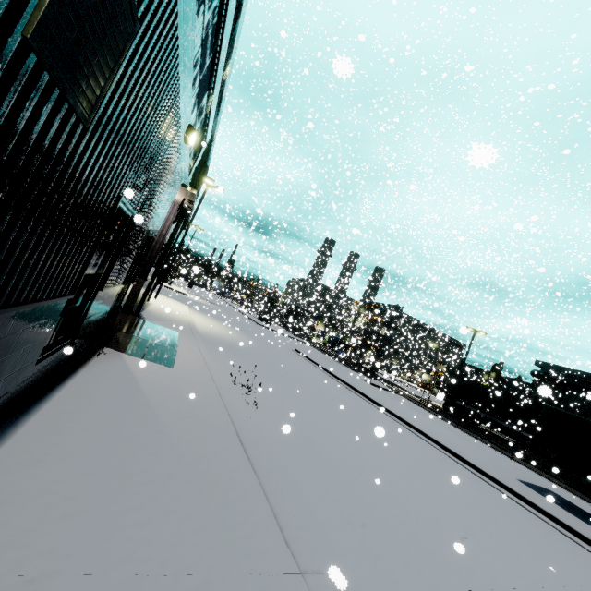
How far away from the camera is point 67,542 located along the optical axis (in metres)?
2.62

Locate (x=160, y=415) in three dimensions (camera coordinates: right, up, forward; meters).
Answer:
(-2.53, -2.24, 5.54)

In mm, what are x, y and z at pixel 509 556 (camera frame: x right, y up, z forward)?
(4683, -5714, 6473)

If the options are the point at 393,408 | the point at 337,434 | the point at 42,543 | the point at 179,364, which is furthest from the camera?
the point at 393,408

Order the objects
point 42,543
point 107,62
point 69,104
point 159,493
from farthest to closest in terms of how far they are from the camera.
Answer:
point 159,493 > point 42,543 > point 107,62 > point 69,104

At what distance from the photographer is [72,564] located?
247 cm

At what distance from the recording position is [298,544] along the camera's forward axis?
147 inches

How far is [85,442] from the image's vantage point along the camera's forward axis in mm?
3963

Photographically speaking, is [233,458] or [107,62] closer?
[107,62]

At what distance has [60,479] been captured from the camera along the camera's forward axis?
323cm

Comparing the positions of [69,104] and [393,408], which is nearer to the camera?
[69,104]

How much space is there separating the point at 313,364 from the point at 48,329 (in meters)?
22.8

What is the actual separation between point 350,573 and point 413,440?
36.0 feet

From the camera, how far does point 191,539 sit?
10.5ft

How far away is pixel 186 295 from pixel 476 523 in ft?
134

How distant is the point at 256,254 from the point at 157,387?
773 centimetres

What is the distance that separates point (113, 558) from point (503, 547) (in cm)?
837

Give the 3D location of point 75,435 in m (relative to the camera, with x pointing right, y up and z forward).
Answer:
(-2.98, -1.90, 4.00)

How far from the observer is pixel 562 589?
6.05 meters

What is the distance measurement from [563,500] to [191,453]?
1744 centimetres

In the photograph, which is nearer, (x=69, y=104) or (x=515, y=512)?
(x=69, y=104)

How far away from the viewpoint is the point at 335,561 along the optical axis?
163 inches

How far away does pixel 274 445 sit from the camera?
6.96 metres
